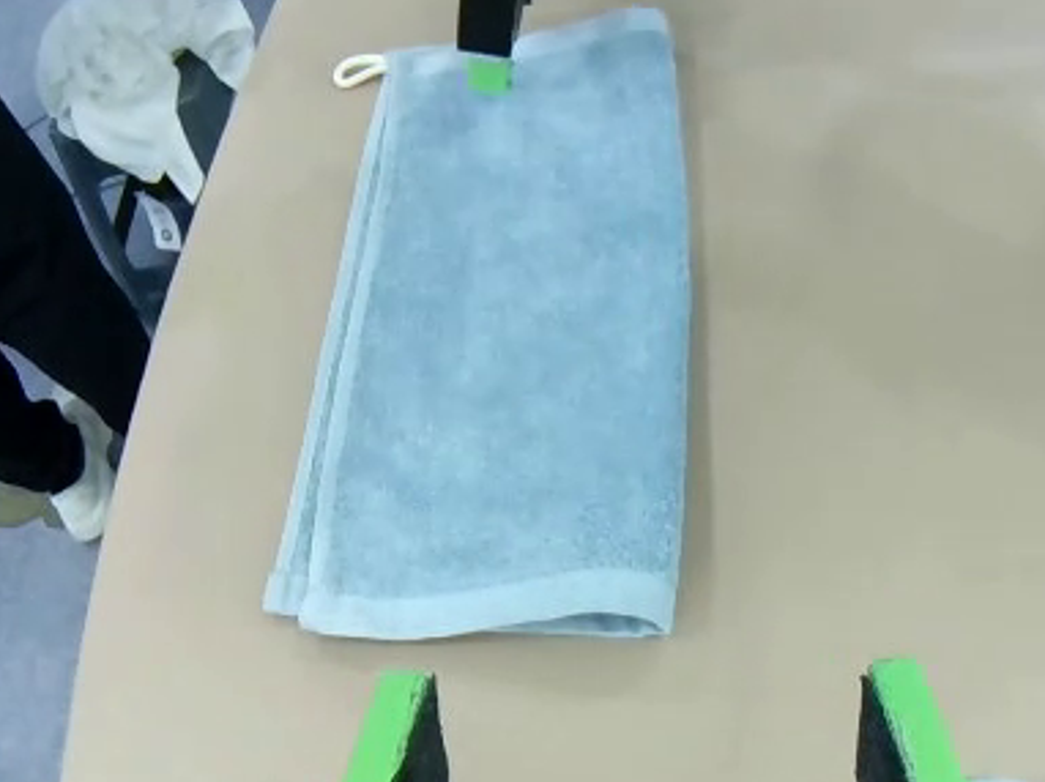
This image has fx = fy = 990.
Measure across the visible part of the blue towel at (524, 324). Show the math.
Actual size ≈ 17.4 cm
Edge pixels: (333, 316), (688, 331)
Apparent size = √((688 − 333)² + (331 − 316)²) = 355 px
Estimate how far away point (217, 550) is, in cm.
41.8
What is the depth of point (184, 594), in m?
0.409
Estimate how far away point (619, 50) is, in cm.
54.5
